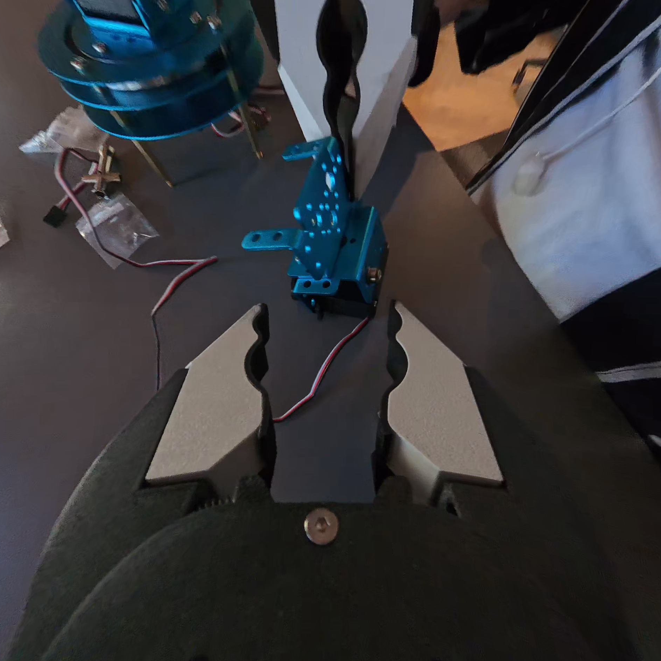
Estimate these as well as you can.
Could you check if the blue metal servo bracket located at [332, 241] is closer to the camera than 30 cm?
A. No
B. Yes
B. Yes

In terms of distance to the camera, which is greater: point [643, 605] or point [8, 396]?
A. point [643, 605]
B. point [8, 396]
B. point [8, 396]

what depth is point [291, 587] at
A. 8.4 cm
B. 4.3 cm
B. 4.3 cm

Could you check if the metal cross wrench located at [102, 172] is closer to the camera than 13 cm?
A. Yes
B. No
B. No

quick q: point [582, 28] under 10 cm from the cam?
A. Yes
B. No
B. No

Estimate the true distance between the blue metal servo bracket located at [332, 241] and the dark table located at [194, 316].
A. 19.6 cm
B. 10.3 cm
B. 10.3 cm

